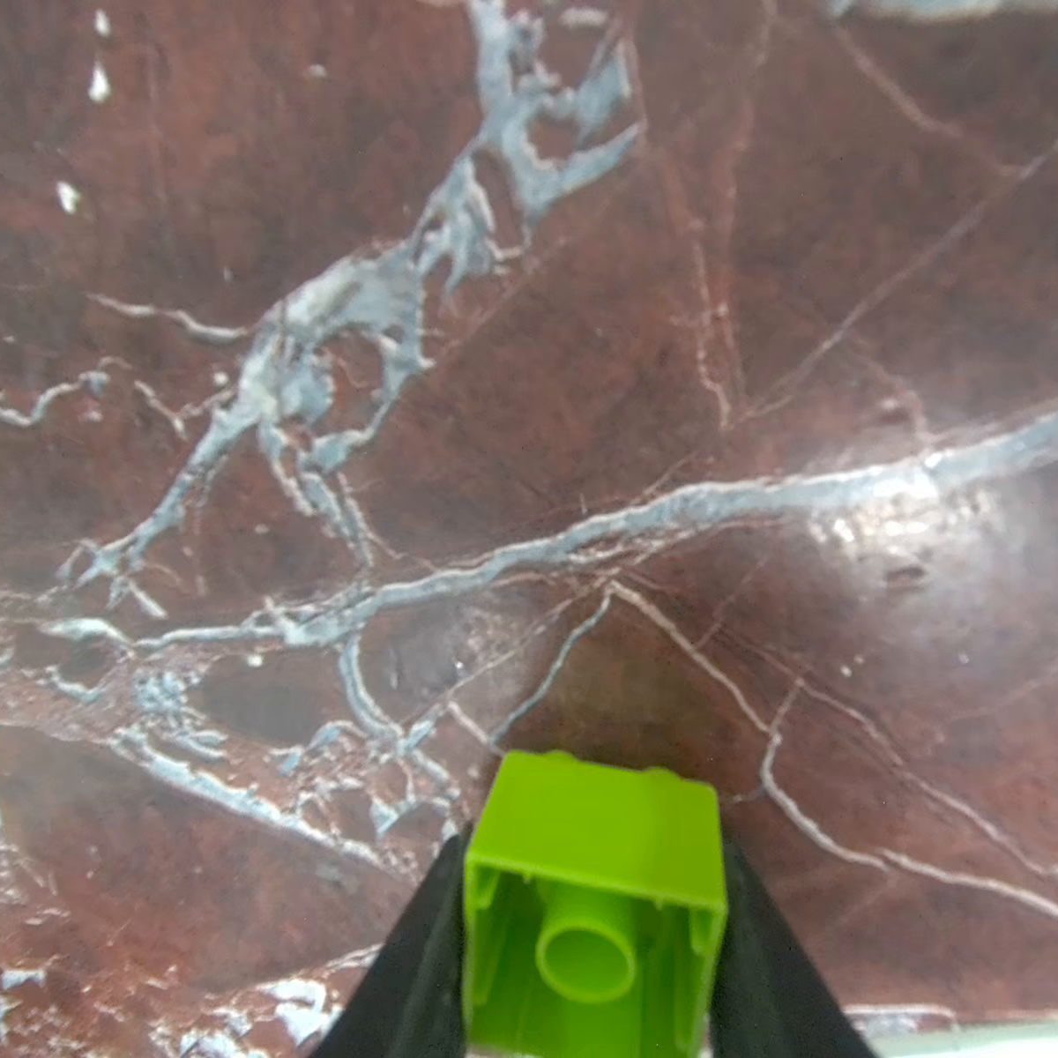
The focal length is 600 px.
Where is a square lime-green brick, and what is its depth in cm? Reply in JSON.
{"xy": [596, 846], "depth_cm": 7.6}
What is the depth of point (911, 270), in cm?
6.9
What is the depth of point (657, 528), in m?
0.083
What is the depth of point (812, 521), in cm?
7.9
